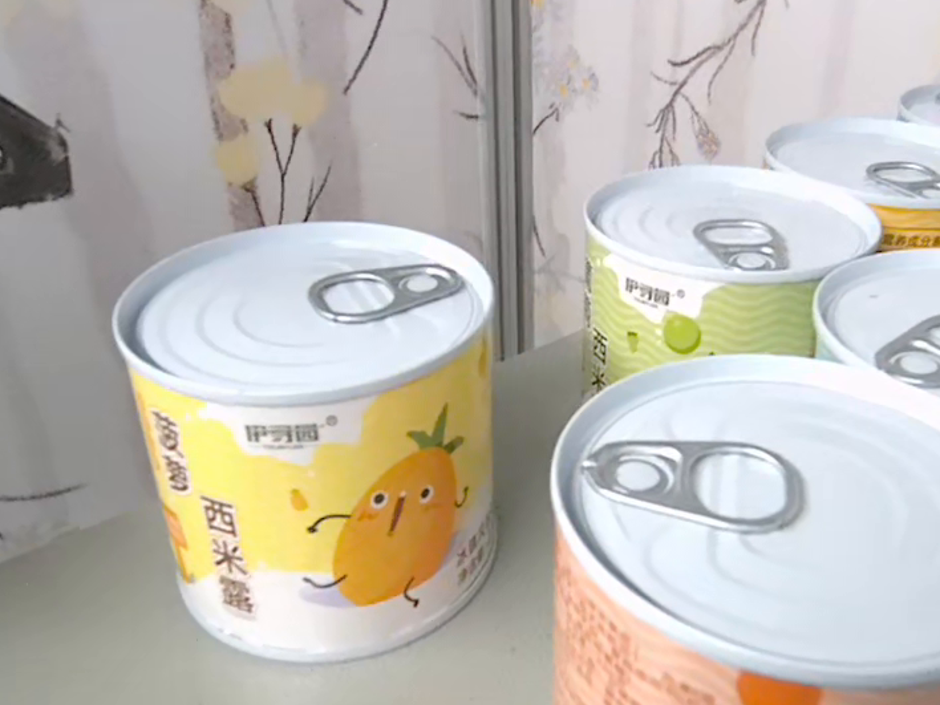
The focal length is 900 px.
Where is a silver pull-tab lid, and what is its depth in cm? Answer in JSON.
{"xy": [636, 471], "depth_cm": 14.4}
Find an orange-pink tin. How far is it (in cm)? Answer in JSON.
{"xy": [813, 554], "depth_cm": 12.9}
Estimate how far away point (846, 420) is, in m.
0.158
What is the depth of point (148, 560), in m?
0.215
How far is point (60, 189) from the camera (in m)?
0.224
